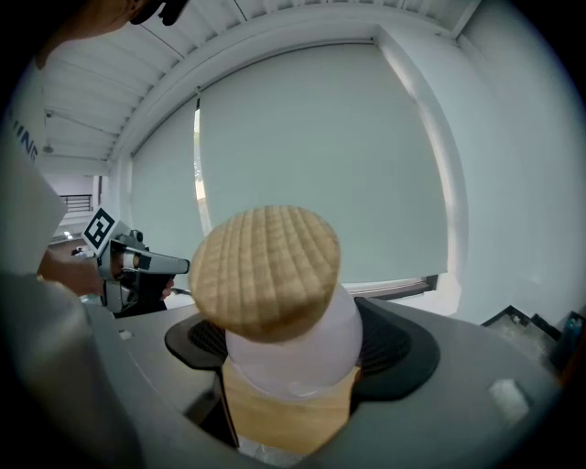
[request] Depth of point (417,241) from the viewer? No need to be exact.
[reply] approximately 65 centimetres
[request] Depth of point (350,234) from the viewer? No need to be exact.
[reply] approximately 76 centimetres
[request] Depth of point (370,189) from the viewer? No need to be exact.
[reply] approximately 71 centimetres
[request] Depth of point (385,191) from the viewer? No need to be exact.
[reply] approximately 68 centimetres
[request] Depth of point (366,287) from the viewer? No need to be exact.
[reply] approximately 99 centimetres
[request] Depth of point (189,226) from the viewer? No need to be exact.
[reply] approximately 107 centimetres
